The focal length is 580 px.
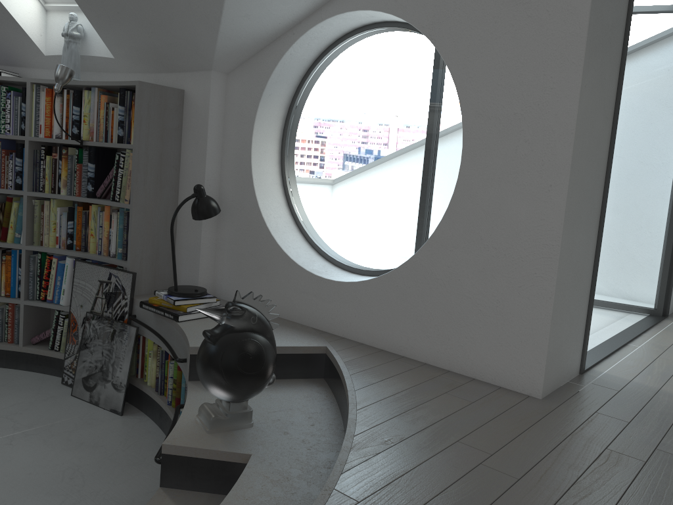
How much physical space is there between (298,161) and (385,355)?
30677 mm

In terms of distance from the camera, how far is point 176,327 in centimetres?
324

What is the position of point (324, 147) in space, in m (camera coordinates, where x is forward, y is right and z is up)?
(33.28, -0.69, 4.99)

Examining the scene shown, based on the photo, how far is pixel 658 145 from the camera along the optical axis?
2386 cm

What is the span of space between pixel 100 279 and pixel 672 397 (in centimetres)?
333

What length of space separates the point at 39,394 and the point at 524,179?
328 cm

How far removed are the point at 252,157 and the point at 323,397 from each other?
161cm

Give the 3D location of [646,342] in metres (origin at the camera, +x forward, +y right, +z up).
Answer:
(3.69, 1.96, -0.68)

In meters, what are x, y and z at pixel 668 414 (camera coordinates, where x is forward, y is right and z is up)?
(2.48, 1.41, -0.76)

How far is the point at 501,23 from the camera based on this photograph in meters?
2.60

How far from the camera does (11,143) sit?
13.9ft

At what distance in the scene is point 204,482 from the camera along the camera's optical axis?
2.21 m

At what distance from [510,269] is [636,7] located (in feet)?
10.0

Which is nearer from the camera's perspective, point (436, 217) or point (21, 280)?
point (21, 280)

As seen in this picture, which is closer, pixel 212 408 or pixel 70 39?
pixel 212 408

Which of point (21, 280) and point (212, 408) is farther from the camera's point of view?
point (21, 280)

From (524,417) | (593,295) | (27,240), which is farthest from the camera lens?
(27,240)

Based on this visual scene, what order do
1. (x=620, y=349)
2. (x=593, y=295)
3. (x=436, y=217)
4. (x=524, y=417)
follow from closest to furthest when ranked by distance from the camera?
(x=524, y=417) < (x=593, y=295) < (x=620, y=349) < (x=436, y=217)

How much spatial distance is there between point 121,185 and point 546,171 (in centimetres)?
264

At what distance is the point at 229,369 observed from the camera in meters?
2.26

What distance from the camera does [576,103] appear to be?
2.40m

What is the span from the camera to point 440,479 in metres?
1.78

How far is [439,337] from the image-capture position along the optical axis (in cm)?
284
